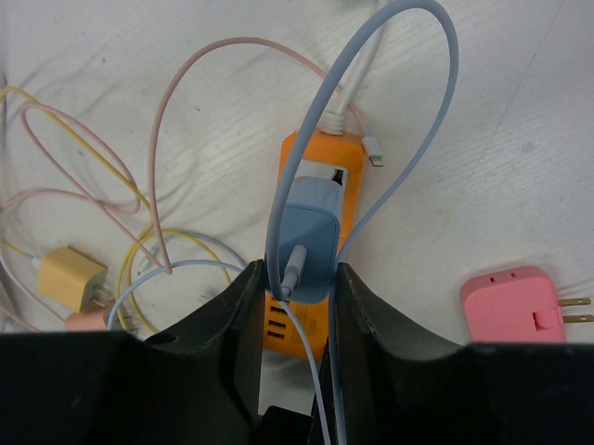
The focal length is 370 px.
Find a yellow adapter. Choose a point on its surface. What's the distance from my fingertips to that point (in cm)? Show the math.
Where the fingertips would meet: at (301, 272), depth ≈ 14.9 cm
Yellow adapter: at (69, 277), depth ≈ 29.0 cm
Ahead = object depth - fingertip depth = 29.0 - 14.9 = 14.1 cm
Right of the fingertips ≈ -18.8 cm
Down from the fingertips ≈ 2.2 cm
Total distance = √(ahead² + right² + down²) = √(14.1² + (-18.8)² + 2.2²) = 23.6 cm
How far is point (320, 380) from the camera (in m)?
0.24
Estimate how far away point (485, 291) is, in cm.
23.2
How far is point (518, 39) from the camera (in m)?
0.20
